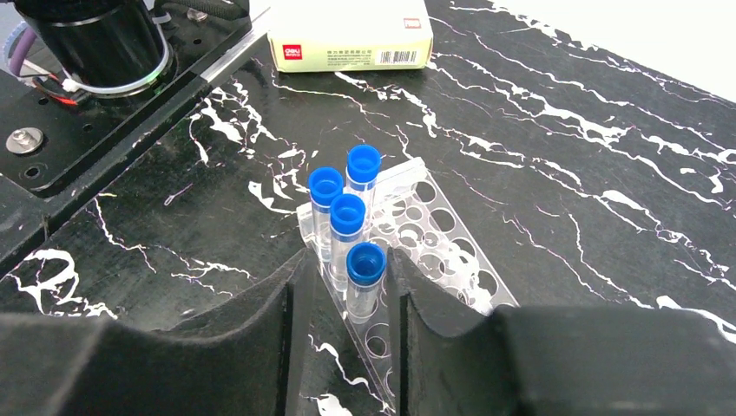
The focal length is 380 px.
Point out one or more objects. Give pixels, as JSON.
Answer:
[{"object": "clear tube rack", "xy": [434, 234]}]

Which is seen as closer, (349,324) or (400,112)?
(349,324)

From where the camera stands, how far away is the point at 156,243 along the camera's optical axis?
213mm

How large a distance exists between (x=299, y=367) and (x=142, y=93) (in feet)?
0.726

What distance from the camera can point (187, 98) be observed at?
265 millimetres

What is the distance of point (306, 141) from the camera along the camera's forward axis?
253 mm

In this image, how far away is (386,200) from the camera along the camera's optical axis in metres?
0.227

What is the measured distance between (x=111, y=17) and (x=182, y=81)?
0.211ft

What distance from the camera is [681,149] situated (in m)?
0.276

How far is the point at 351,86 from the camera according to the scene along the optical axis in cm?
28.0

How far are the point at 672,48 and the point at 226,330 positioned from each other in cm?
43.1

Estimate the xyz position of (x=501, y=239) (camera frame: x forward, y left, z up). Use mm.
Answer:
(230, -81, -17)

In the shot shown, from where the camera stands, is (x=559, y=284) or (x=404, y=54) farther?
(x=404, y=54)

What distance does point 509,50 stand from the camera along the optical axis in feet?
1.026

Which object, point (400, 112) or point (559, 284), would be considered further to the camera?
point (400, 112)

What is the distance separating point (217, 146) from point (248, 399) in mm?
207

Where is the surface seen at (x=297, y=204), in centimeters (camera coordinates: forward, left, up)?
(23.1, 4.4, 0.5)

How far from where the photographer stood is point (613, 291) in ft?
0.722
